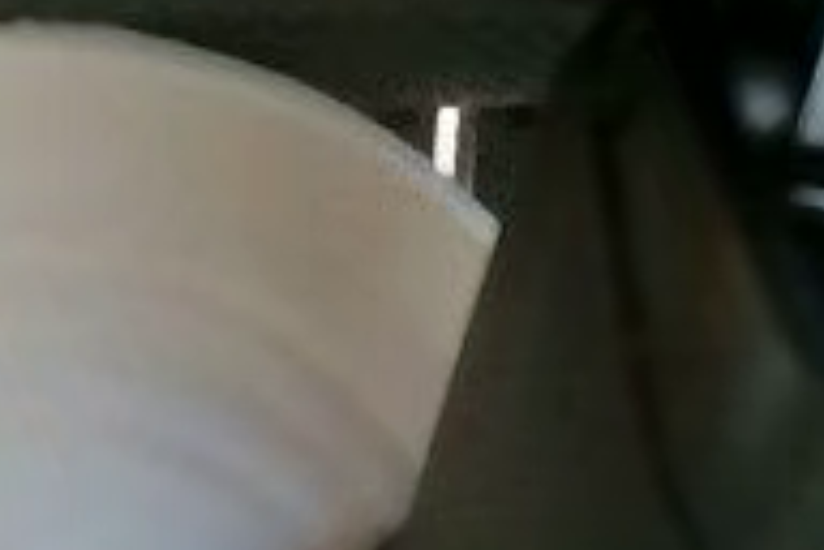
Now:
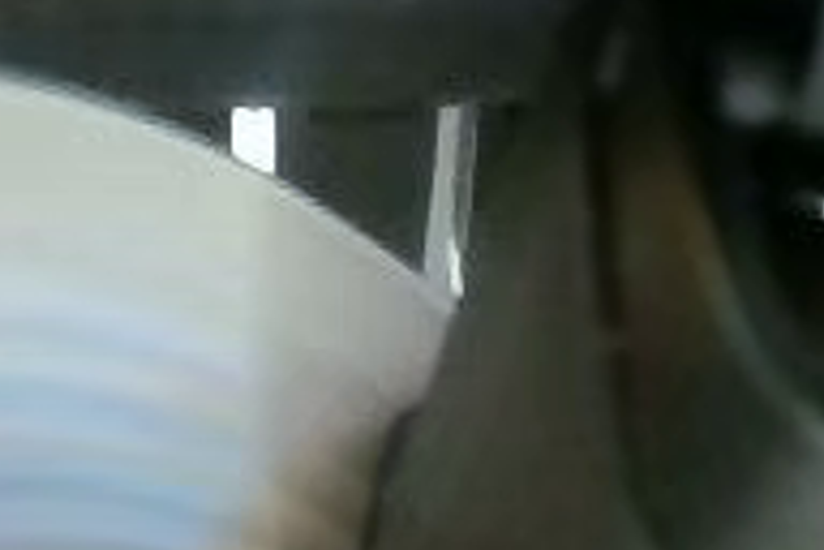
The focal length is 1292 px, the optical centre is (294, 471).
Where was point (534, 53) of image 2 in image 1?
on the gripper
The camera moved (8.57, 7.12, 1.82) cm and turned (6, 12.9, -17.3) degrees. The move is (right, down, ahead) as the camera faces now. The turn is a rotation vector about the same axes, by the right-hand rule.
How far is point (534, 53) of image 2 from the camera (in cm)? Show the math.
In image 1: it moves with the camera, so can't triangulate
Estimated depth ≈ 6.5 cm
